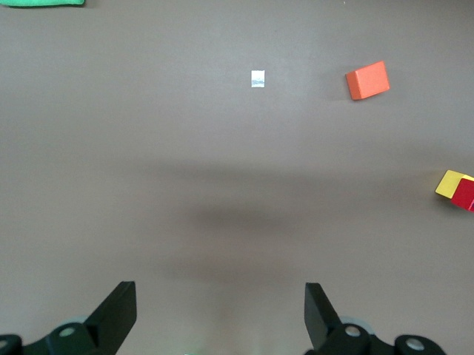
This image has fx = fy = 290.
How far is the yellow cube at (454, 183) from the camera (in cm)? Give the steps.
True size: about 5.0 cm
Edges: (448, 197), (460, 173)
Size in pixels = sqrt((460 - 448)^2 + (197 - 173)^2) = 27 px
Distance from the camera = focal length * true size / size in pixels = 290 * 5.0 / 27 = 53.7 cm
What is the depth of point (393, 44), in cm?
50.1
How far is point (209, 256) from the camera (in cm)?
61.9
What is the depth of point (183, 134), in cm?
55.7
